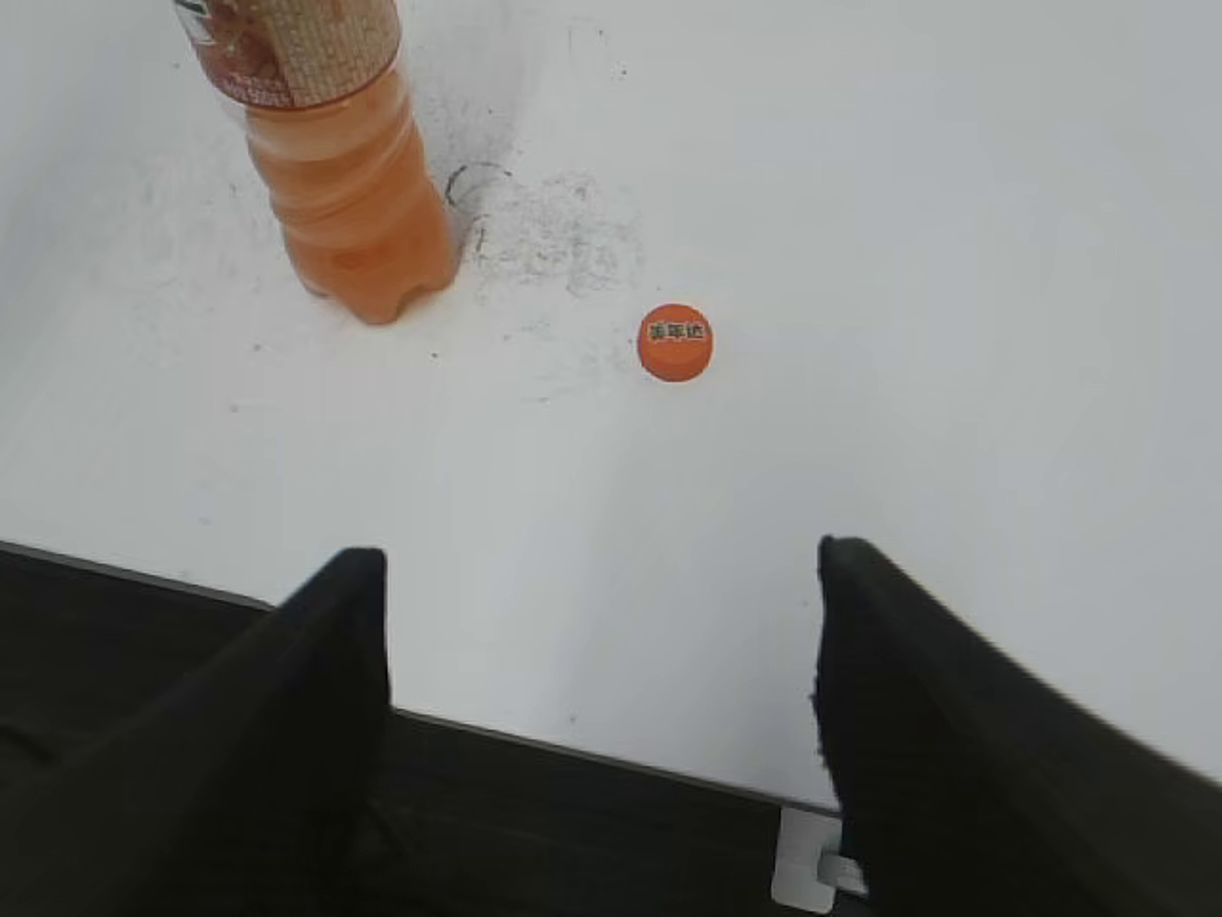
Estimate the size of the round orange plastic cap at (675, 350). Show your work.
Real span ≈ 3.0 cm
Edges: (675, 304), (675, 381)
Span in pixels = 381 − 304 = 77 px
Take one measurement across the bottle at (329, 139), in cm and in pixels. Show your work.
Real span ≈ 5.2 cm
Edges: (261, 171), (410, 102)
Span in pixels = √((410 − 261)² + (171 − 102)²) = 164 px
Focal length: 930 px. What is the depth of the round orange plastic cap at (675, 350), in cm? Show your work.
Depth = focal length × real span ÷ span in pixels = 930 × 3.0 ÷ 77 = 36.2 cm
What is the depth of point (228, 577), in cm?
32.2
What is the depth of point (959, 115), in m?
0.425
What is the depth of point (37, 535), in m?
0.328
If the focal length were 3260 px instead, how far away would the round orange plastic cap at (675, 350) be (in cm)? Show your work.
Depth = focal length × real span ÷ span in pixels = 3260 × 3.0 ÷ 77 = 127.0 cm
